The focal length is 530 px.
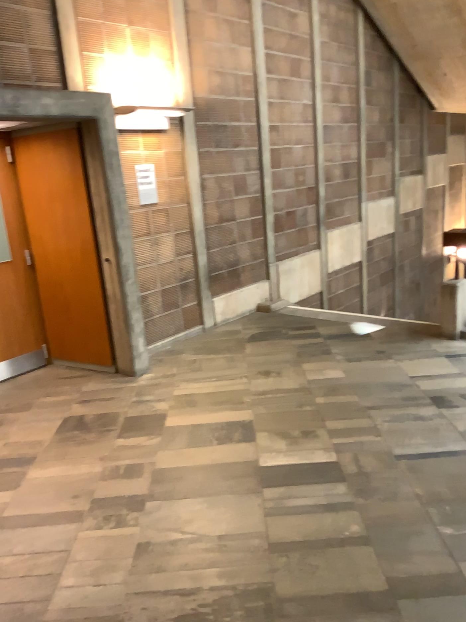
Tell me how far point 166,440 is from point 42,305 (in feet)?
7.01

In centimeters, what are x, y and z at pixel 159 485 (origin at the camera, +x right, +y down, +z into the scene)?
(-40, 94, 285)

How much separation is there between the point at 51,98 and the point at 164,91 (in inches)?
54.8

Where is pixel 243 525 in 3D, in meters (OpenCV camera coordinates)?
(0.05, 1.00, 2.48)

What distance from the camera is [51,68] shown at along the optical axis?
13.0 feet

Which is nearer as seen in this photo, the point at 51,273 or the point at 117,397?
the point at 117,397

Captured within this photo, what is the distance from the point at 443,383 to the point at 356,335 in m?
1.22

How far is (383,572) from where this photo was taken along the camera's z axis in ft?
6.99

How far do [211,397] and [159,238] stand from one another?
5.81ft

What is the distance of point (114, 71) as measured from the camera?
4402 mm

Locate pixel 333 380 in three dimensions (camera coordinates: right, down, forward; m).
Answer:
(0.77, 0.53, 4.03)

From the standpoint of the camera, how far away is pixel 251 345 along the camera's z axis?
4884mm

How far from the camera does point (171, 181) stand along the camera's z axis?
491 centimetres

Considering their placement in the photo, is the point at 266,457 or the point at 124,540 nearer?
the point at 124,540

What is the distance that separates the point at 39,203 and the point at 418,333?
11.7ft

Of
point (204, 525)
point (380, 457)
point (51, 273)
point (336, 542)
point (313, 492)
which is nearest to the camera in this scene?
point (336, 542)

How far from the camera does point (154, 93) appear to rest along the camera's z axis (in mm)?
4727

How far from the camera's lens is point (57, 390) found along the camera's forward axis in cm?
428

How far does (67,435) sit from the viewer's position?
3.52 meters

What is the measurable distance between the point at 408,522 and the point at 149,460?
1477 millimetres

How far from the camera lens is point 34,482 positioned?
9.80ft

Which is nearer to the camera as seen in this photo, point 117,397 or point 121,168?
point 117,397

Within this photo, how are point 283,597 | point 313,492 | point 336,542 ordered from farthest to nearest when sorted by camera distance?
point 313,492 → point 336,542 → point 283,597
